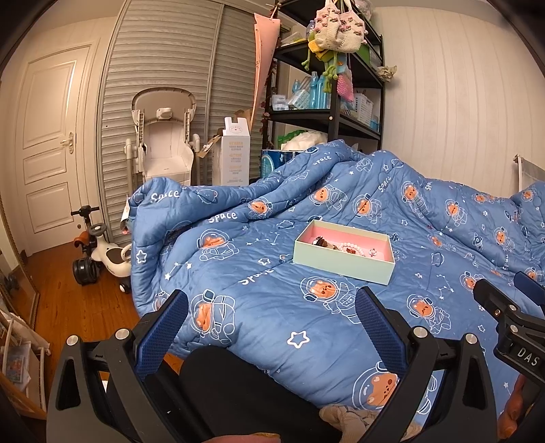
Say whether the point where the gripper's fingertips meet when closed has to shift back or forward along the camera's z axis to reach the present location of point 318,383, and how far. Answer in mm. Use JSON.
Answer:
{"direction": "forward", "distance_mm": 51}

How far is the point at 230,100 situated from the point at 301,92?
0.842m

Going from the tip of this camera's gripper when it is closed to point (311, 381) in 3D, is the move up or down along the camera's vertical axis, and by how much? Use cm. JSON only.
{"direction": "down", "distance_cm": 13.5}

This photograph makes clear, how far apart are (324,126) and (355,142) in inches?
21.20

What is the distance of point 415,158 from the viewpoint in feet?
3.971

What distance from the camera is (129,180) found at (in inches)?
43.28

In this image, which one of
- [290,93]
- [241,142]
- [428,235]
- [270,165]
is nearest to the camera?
[428,235]

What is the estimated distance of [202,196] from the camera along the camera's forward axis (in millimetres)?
468

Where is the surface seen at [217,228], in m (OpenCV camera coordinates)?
(-0.123, -0.003, 0.463)

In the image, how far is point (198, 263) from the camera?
14.44 inches

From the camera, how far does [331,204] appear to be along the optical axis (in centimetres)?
61.6

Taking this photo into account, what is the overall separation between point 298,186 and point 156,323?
59.2 centimetres

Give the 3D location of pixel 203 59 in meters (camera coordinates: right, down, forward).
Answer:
(-0.551, -1.375, 1.204)

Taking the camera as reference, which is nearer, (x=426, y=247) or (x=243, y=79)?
(x=426, y=247)

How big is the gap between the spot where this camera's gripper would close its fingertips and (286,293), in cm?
19.7

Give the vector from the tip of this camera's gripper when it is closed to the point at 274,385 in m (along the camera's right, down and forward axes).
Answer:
(0.003, 0.156, 0.074)

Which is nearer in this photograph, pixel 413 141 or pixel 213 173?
pixel 213 173

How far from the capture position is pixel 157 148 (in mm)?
1232

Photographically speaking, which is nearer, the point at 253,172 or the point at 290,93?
the point at 253,172

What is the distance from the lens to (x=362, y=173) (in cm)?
60.7

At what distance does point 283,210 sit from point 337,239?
0.638 feet

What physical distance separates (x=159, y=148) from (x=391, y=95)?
69.98 inches

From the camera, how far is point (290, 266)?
15.51 inches

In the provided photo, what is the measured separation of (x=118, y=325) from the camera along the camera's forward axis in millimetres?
765

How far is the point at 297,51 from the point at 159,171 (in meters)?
1.135

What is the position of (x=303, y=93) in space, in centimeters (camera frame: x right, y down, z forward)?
(17.7, -76.9, 99.3)

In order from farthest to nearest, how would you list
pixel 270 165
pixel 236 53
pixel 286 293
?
1. pixel 236 53
2. pixel 270 165
3. pixel 286 293
